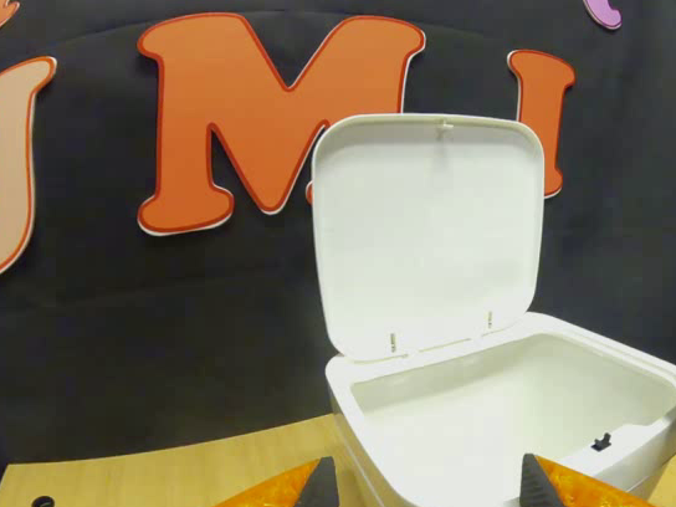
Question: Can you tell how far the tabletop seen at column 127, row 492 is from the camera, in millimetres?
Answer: 447

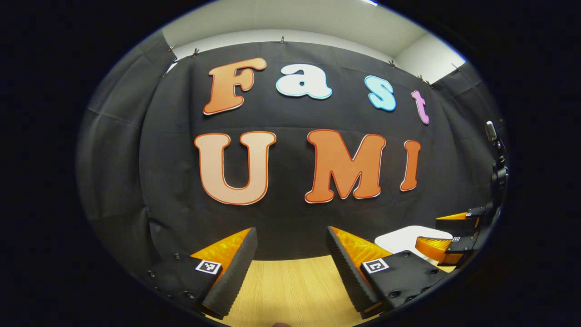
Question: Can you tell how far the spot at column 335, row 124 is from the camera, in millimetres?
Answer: 491

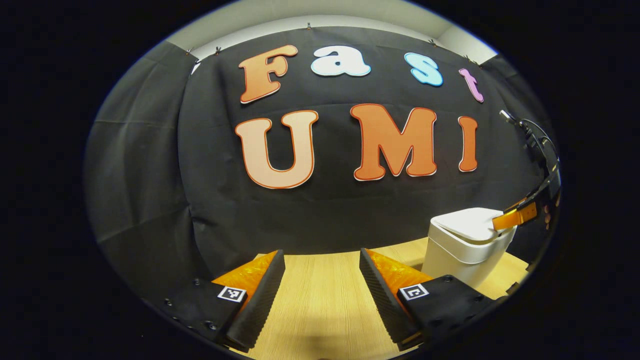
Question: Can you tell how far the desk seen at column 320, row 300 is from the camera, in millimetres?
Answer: 292

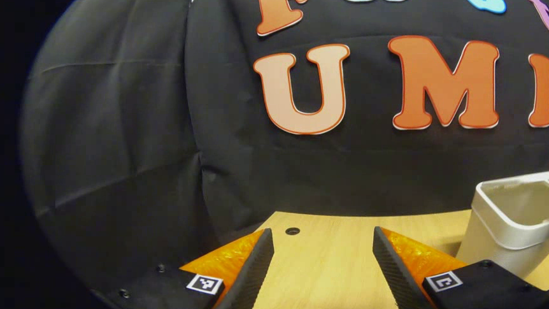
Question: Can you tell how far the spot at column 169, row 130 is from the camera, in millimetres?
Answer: 660

